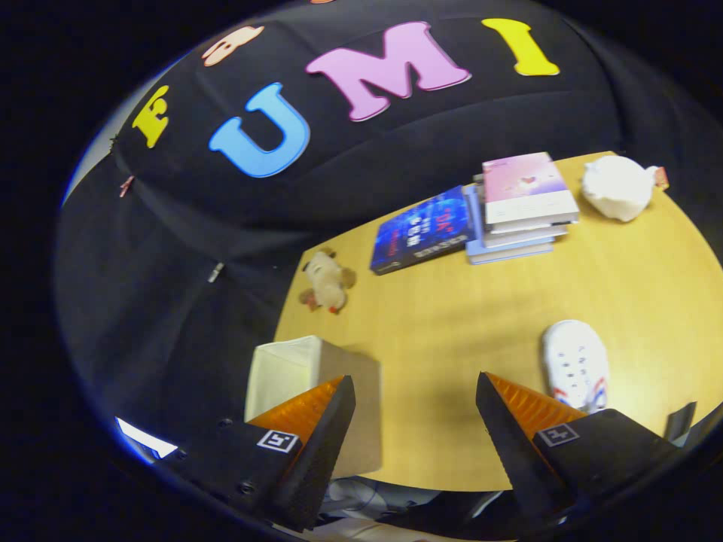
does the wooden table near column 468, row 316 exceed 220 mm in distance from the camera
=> Yes.
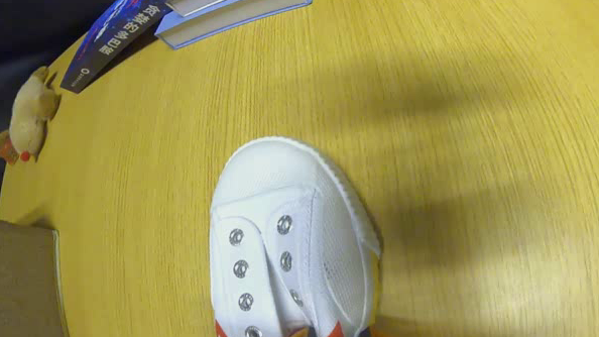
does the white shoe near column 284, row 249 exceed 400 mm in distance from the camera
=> No.
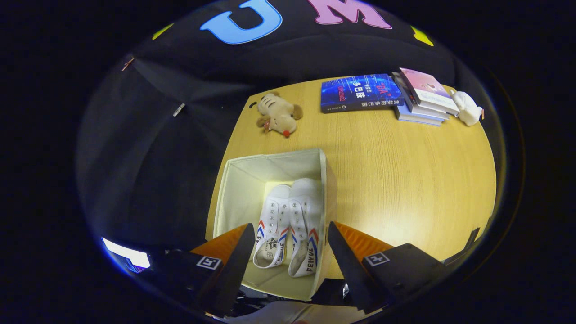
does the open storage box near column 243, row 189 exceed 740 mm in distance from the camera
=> No.
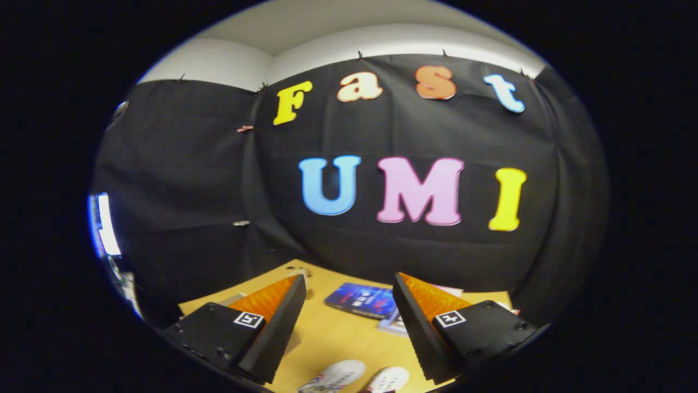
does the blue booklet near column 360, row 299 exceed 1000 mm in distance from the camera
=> No.
